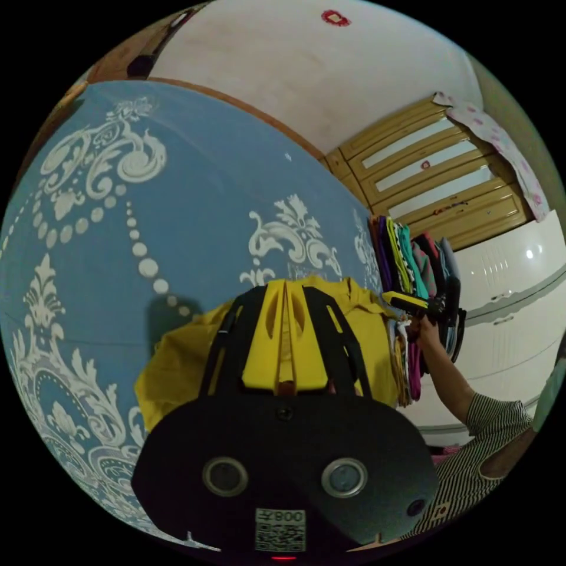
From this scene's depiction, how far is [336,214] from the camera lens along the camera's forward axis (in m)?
0.67

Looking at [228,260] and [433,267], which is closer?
[228,260]

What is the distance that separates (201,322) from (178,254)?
11.3 cm

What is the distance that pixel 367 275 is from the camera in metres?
0.76

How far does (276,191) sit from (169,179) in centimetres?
28.3

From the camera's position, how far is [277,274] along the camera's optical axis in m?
0.36

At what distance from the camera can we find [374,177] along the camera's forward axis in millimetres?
2142

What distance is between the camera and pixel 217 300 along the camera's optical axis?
0.26 m

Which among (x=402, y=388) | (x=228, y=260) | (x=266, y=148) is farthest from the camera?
(x=402, y=388)

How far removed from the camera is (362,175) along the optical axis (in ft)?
7.47

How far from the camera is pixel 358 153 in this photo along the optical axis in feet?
7.29

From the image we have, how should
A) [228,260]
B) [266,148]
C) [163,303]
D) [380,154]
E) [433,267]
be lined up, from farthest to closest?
[380,154]
[433,267]
[266,148]
[228,260]
[163,303]

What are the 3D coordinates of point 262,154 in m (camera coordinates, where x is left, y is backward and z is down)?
(0.076, -0.419, -0.422)

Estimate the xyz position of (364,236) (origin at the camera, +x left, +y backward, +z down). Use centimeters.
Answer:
(-46.5, -89.4, -31.0)

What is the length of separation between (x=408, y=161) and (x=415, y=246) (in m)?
1.73

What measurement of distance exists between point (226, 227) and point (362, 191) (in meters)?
2.88

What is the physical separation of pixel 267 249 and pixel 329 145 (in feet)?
11.44

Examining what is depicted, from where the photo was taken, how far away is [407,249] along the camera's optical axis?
2.797 ft

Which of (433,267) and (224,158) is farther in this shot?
(433,267)

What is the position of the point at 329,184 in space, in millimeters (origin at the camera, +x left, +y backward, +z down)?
(-219, -722, -522)

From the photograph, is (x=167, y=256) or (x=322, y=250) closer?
(x=167, y=256)

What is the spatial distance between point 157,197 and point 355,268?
704 millimetres

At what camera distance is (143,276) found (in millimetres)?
187
